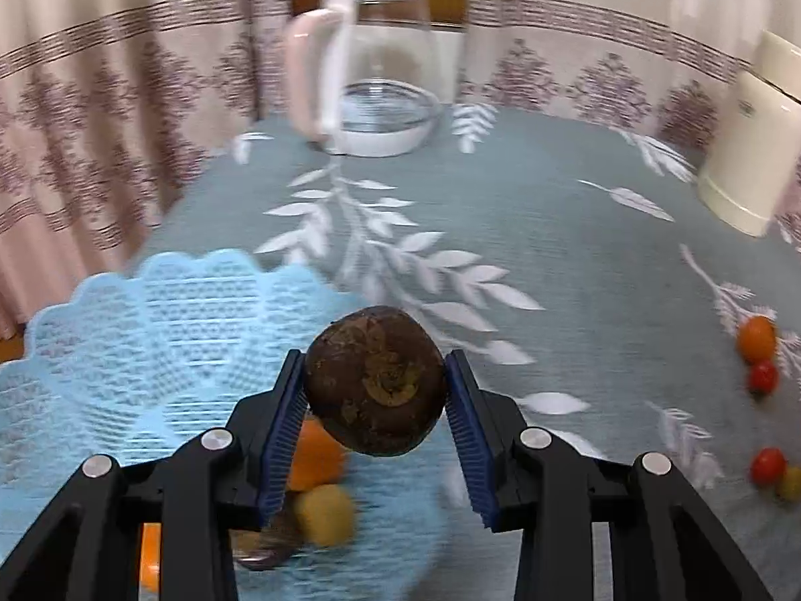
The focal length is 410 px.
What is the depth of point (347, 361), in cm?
10.5
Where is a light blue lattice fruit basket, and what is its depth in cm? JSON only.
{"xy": [144, 362], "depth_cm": 20.5}
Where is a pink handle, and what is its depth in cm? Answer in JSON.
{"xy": [308, 35], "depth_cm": 32.0}
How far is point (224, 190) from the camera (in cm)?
36.7
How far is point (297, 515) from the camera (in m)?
0.15
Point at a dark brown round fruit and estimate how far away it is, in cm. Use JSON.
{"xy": [375, 368], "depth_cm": 10.4}
